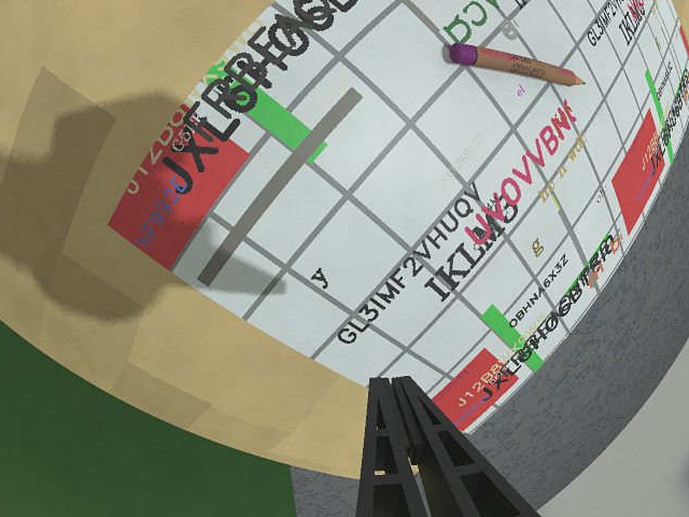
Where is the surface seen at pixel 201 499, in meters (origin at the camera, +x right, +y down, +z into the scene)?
(-0.175, 0.299, 0.293)

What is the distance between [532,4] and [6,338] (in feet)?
2.044

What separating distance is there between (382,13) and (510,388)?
28.3 cm

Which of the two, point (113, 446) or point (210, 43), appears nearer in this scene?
point (210, 43)

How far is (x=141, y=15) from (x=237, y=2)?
0.148ft

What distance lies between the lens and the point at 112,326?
144 mm

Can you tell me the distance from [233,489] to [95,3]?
50.0 cm

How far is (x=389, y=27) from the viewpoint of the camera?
0.121 m

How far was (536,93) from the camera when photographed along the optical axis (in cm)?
14.6

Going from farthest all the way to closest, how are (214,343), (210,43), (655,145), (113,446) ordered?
(113,446) → (655,145) → (214,343) → (210,43)

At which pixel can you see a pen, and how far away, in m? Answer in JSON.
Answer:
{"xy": [511, 64], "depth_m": 0.128}

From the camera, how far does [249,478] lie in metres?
0.369

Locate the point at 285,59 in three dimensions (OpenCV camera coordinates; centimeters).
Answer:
(-2.5, -8.5, 11.8)

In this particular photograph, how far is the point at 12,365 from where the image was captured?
0.229 metres

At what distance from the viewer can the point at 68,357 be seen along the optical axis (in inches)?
5.61

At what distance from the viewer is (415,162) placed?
148 mm

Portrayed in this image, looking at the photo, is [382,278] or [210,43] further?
[382,278]

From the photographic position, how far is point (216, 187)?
13.2cm
